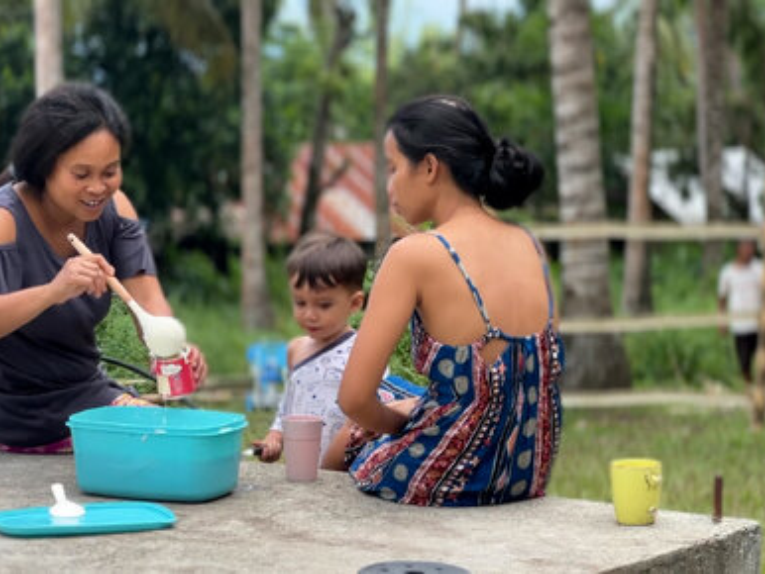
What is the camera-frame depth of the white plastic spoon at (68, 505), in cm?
361.3
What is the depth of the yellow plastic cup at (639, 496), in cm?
373.2
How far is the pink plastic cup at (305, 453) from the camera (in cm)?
419.1
